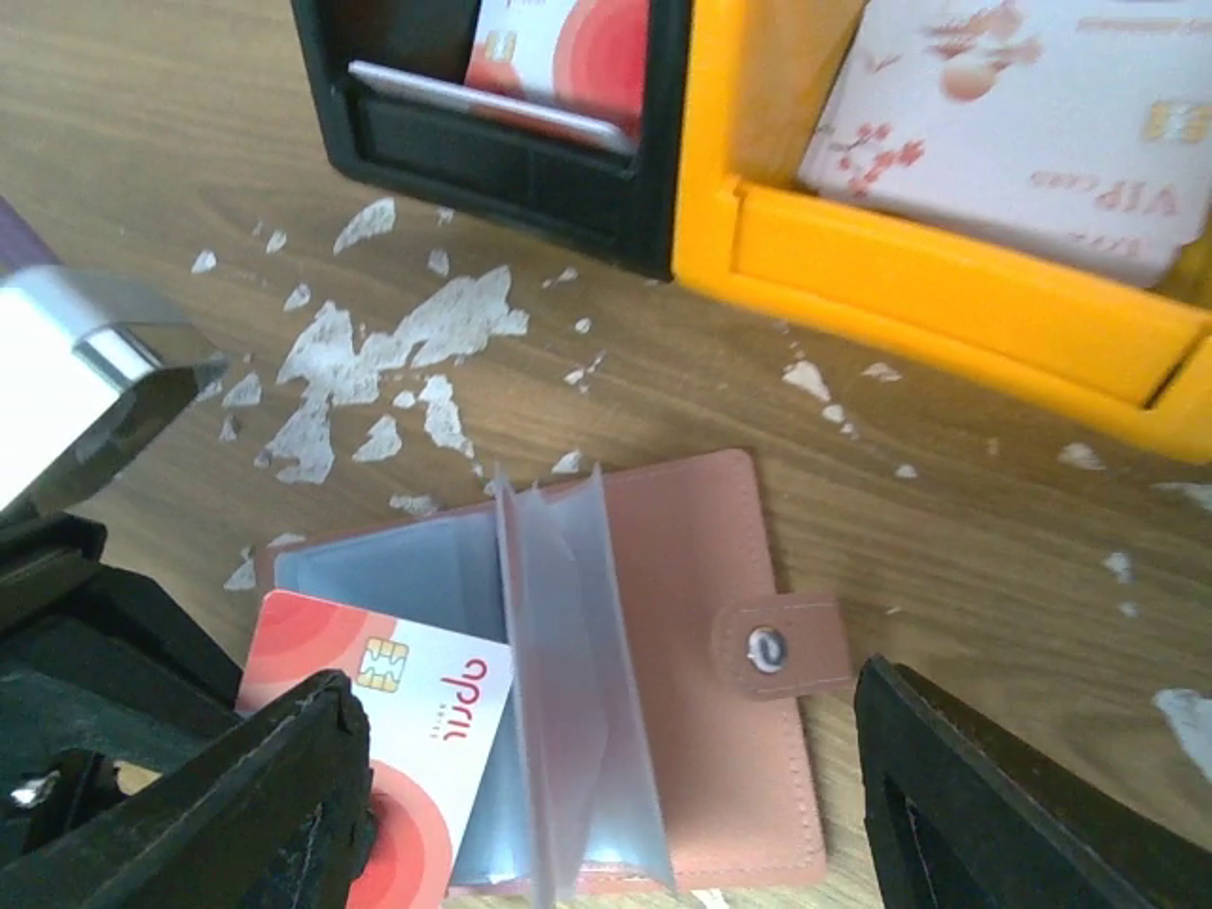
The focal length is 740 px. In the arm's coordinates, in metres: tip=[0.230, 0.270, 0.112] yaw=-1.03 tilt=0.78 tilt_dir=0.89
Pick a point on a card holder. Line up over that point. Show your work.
Card holder: pixel (650, 767)
Spot straight below the gripper: (734, 684)
Offset right in the picture ≈ -0.021 m
Offset up in the picture ≈ -0.020 m
Picture right, in the arm's axes = (cos(yaw), sin(yaw)) = (cos(-1.03), sin(-1.03)) = (0.515, -0.857)
Picture up, in the arm's axes = (-sin(yaw), cos(yaw)) = (0.857, 0.515)
Move = offset right * picture right + offset up * picture up = -0.021 * (0.515, -0.857) + (-0.020) * (0.857, 0.515) = (-0.028, 0.008) m
Goal = tip + move = (0.230, 0.270) + (-0.028, 0.008) = (0.202, 0.278) m
Distance to move = sqrt((-0.028)^2 + 0.008^2) = 0.029 m
Lined up already (within 0.02 m)? 0.029 >= 0.02, so no
